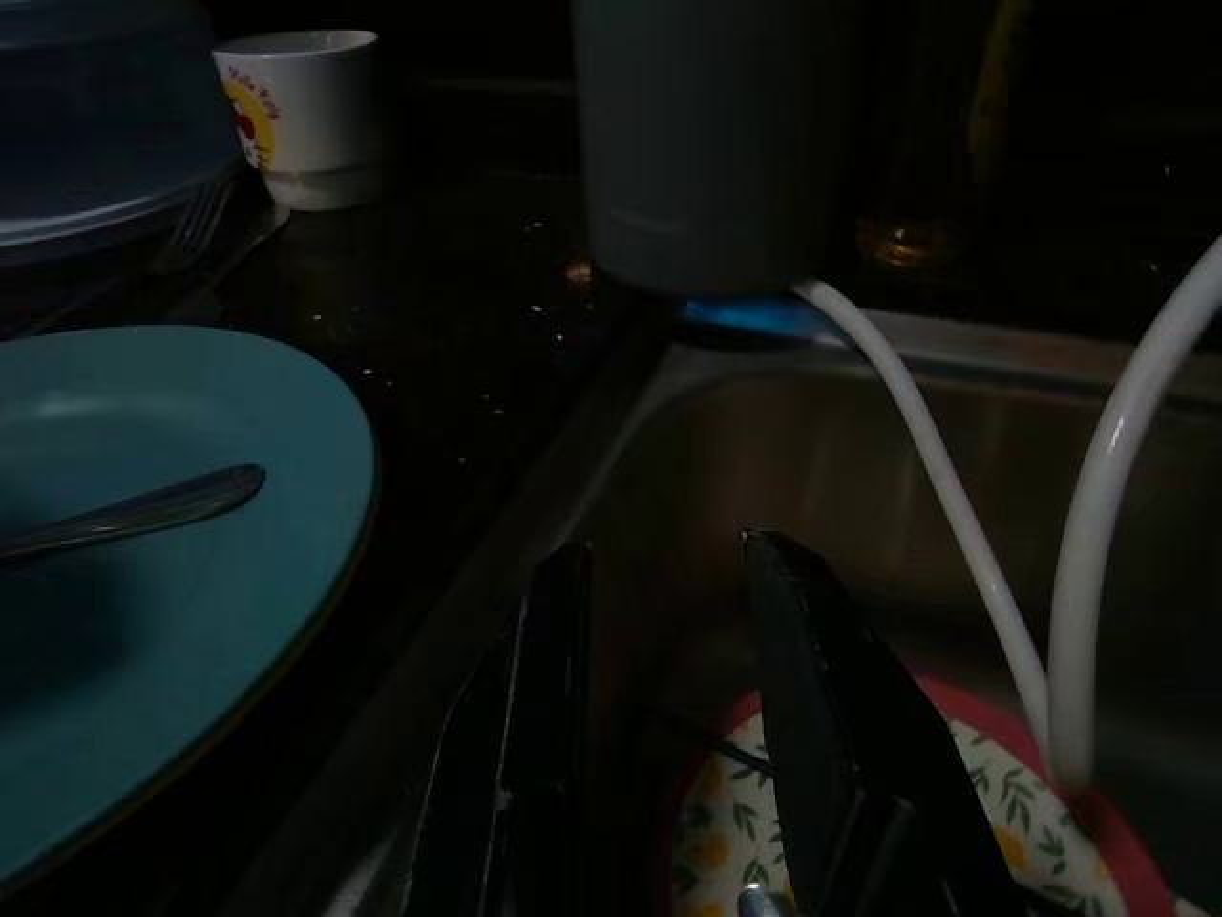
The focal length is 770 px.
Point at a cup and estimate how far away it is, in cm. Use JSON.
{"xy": [298, 86], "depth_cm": 39.7}
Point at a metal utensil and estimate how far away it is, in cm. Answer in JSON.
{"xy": [210, 495], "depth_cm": 21.8}
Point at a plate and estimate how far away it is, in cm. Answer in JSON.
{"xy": [138, 640], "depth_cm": 18.0}
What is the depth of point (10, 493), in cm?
22.9
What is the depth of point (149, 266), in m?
0.38
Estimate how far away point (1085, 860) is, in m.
0.32
